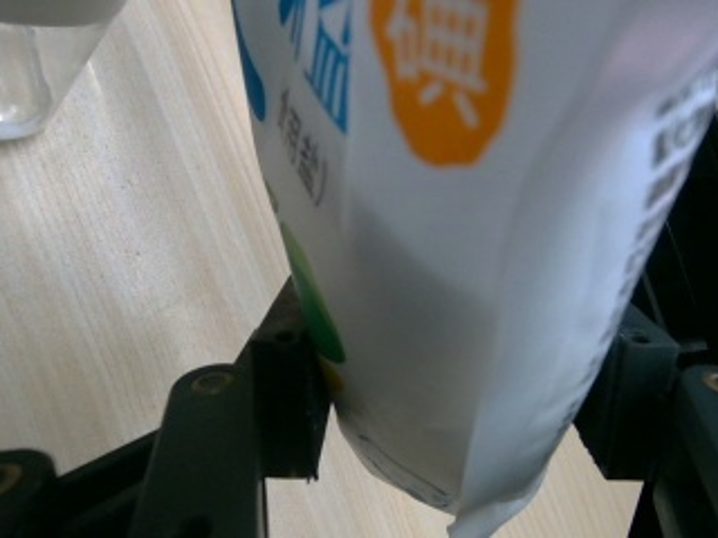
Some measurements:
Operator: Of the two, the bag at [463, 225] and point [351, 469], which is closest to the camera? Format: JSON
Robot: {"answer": "bag at [463, 225]"}
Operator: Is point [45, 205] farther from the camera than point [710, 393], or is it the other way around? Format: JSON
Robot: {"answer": "point [45, 205]"}
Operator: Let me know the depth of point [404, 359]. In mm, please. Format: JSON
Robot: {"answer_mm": 61}
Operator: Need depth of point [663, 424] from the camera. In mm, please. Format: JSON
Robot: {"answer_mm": 70}
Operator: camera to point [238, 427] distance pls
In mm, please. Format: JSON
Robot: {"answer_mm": 61}
